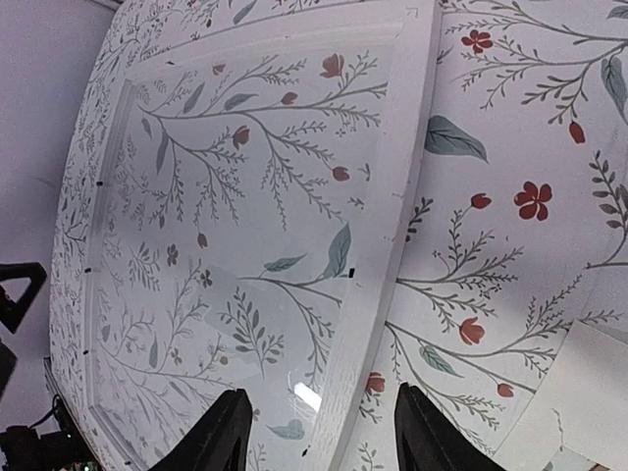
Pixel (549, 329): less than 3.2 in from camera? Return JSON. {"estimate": false}
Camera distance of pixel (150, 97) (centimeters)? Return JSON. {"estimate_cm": 28.5}
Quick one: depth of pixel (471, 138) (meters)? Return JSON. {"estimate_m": 0.132}
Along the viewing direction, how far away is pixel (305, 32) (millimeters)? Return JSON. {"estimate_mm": 178}
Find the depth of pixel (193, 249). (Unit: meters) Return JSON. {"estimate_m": 0.225}
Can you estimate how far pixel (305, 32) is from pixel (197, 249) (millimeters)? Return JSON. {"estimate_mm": 159}
